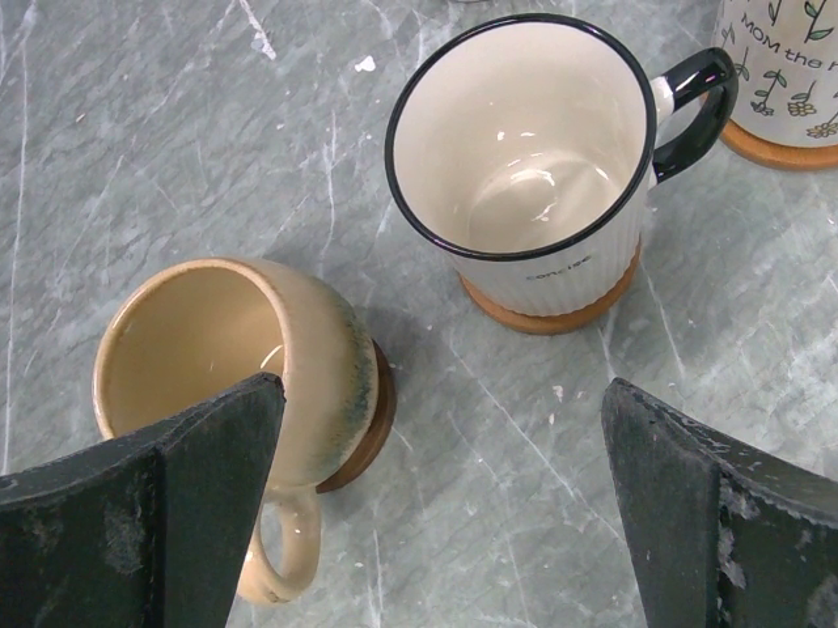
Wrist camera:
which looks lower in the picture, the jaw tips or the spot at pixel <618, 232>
The jaw tips.
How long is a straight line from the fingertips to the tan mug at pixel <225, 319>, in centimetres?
14.6 centimetres.
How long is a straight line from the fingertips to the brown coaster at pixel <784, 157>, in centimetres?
20.5 centimetres.
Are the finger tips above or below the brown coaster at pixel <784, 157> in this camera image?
Below.
